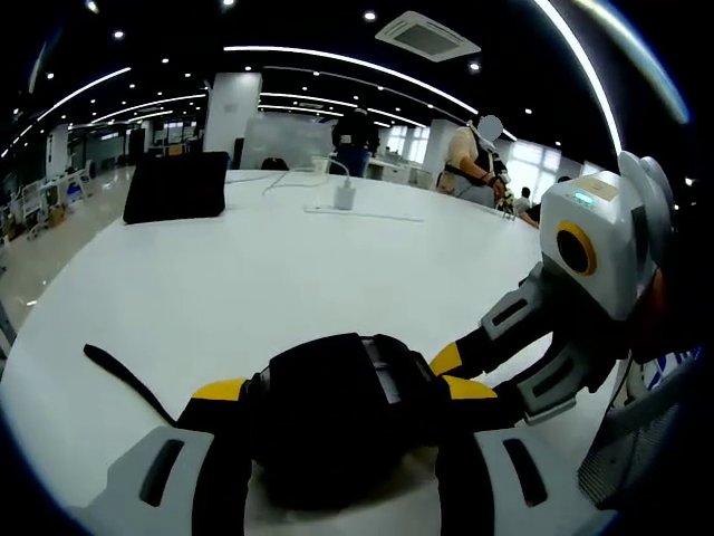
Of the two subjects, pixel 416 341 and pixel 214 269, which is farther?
pixel 214 269

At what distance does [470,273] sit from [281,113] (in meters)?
6.189

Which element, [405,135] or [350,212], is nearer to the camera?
[350,212]

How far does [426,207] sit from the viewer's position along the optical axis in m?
0.782

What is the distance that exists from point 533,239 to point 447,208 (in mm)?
485

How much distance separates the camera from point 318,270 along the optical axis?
29.0cm

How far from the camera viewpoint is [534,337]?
10.9cm

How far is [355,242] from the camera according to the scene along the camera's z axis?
0.386m

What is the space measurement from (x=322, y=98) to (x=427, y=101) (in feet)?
8.298

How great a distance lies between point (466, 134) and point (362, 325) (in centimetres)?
152.7

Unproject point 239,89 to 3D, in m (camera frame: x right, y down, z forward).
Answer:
(-2.180, -3.515, 3.177)

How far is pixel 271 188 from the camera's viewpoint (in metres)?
0.636

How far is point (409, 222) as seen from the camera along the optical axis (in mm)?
563

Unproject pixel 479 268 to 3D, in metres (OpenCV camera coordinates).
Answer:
(0.240, -0.006, 0.401)

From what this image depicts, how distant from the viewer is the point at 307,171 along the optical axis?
1.069m

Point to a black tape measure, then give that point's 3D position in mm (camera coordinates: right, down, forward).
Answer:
[336,424], at (-5, 48, 63)

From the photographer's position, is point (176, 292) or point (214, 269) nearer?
point (176, 292)

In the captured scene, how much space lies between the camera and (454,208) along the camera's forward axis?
942 mm
